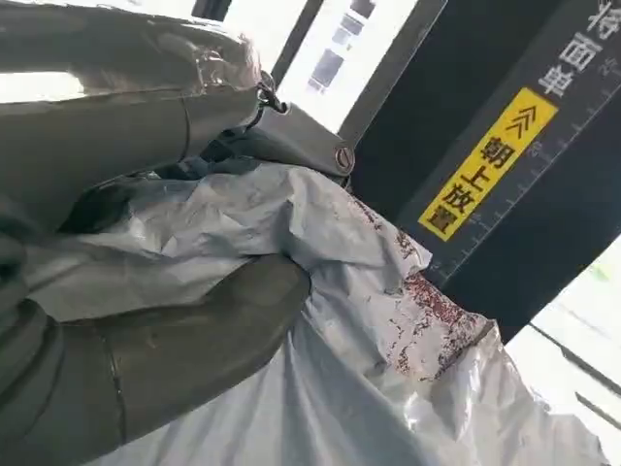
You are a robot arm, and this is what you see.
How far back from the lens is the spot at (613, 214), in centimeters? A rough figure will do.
I'd estimate 21 centimeters.

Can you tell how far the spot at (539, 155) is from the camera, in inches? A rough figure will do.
Somewhere near 9 inches.

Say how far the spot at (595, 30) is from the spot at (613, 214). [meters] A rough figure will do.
Approximately 0.09 meters.

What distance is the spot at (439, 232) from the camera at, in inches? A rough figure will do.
It's roughly 10 inches from the lens.

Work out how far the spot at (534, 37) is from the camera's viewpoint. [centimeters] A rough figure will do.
Looks like 21 centimeters.

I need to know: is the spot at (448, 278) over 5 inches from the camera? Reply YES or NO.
YES

